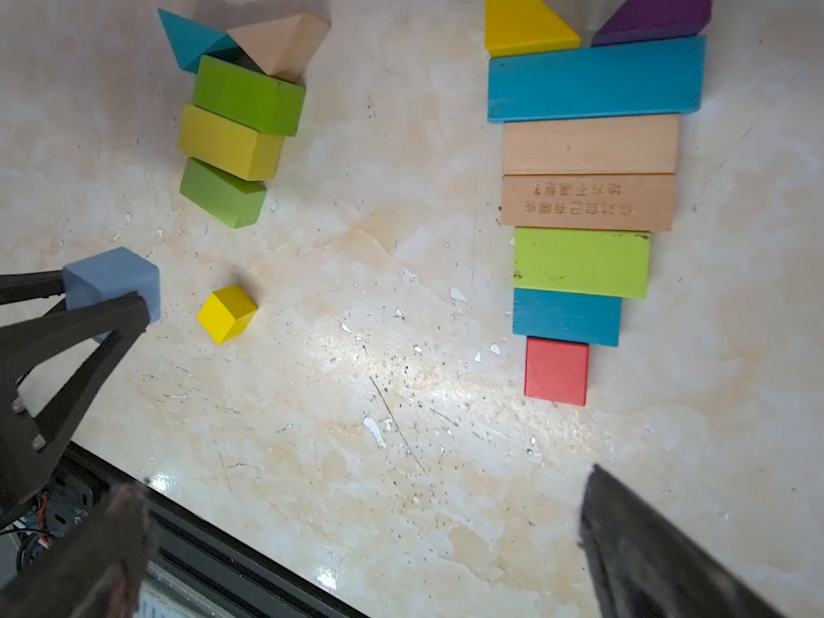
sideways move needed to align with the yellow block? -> Left by 0.083 m
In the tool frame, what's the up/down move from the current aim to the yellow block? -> Up by 0.021 m
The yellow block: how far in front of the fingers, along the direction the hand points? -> 0.215 m
